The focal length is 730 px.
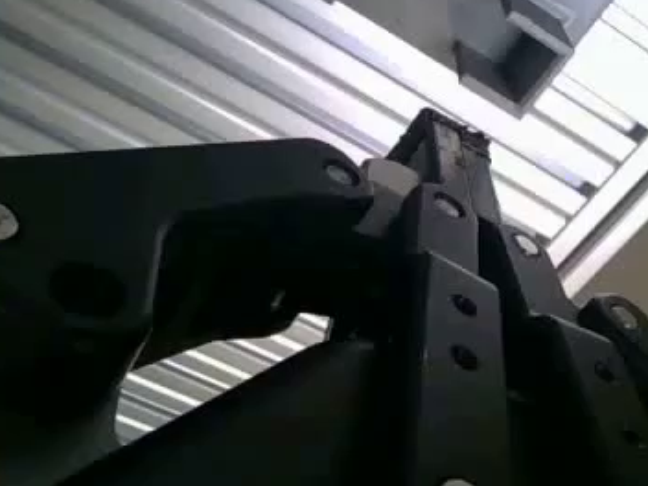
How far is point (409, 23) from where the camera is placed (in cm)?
31.9

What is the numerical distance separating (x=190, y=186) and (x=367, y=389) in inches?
1.29

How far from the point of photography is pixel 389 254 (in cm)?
10.5

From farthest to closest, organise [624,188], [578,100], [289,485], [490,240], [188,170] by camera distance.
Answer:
[624,188], [578,100], [490,240], [188,170], [289,485]

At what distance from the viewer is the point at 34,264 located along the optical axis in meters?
0.073

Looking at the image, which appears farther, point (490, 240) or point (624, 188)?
point (624, 188)

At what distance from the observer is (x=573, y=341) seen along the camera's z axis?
94 millimetres

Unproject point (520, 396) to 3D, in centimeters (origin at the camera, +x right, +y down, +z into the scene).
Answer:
(2.6, 2.0, 9.5)

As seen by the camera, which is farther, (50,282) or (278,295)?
(278,295)

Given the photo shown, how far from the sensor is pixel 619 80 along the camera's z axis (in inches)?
12.99

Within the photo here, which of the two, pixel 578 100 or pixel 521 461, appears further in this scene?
pixel 578 100

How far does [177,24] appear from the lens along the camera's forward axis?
337mm

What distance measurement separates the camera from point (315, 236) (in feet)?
0.338

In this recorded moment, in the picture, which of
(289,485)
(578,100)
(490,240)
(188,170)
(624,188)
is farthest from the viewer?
(624,188)

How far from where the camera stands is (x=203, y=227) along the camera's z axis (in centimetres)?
9.2

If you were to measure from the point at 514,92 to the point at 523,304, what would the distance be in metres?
0.219

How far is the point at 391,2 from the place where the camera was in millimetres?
315

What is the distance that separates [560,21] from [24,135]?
26.6 cm

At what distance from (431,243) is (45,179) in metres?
0.050

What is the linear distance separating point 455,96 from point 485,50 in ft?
0.100

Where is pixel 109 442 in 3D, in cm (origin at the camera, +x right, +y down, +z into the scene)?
(-2.1, 1.9, 7.6)

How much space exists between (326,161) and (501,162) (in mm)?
269

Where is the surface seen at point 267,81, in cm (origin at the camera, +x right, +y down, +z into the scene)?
(-2.6, -7.7, 35.0)
